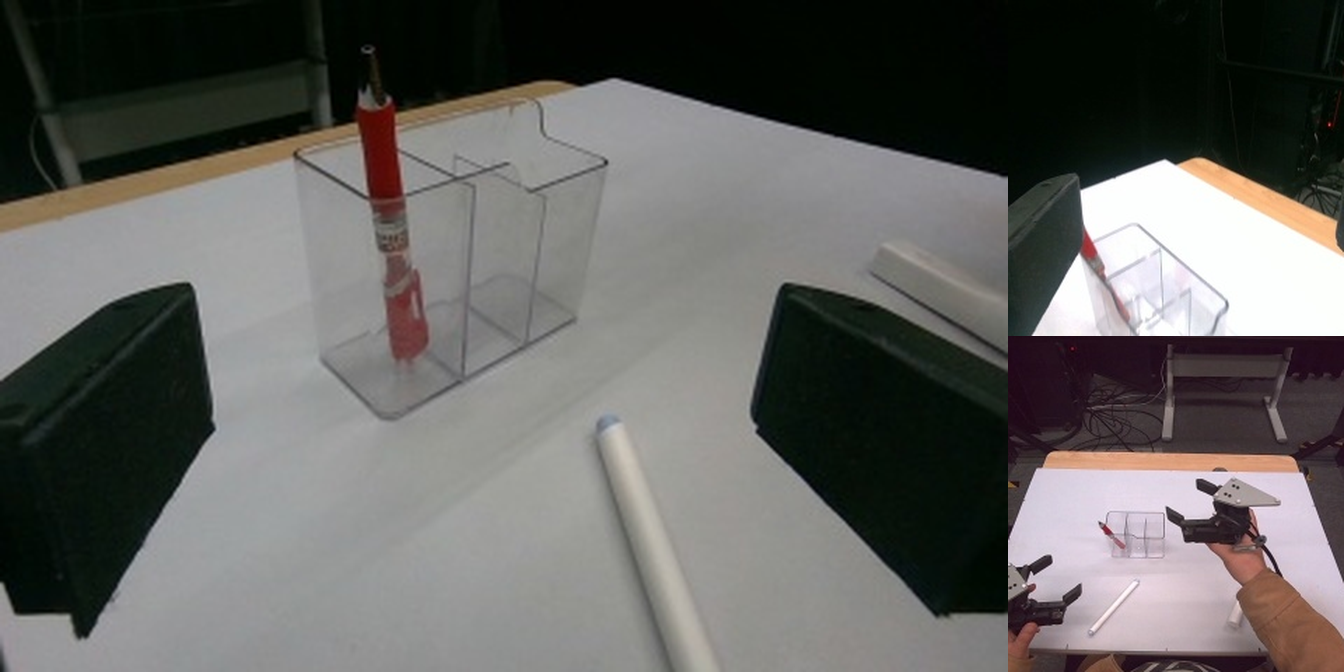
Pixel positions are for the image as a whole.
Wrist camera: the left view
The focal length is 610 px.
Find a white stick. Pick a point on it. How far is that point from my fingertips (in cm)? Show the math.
Where the fingertips would meet: at (491, 347), depth ≈ 11.2 cm
White stick: at (950, 287), depth ≈ 31.8 cm
Ahead = object depth − fingertip depth = 31.8 − 11.2 = 20.6 cm
Right of the fingertips ≈ 26.1 cm
Down from the fingertips ≈ -2.8 cm
Distance = √(ahead² + right² + down²) = √(20.6² + 26.1² + (-2.8)²) = 33.4 cm
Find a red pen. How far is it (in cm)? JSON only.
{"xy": [390, 239], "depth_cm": 21.4}
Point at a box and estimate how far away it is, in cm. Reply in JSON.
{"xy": [544, 211], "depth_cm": 25.8}
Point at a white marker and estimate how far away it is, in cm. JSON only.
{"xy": [647, 547], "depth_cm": 20.4}
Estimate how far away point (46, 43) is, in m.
1.686
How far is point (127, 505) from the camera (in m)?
0.068
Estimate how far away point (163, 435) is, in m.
0.075
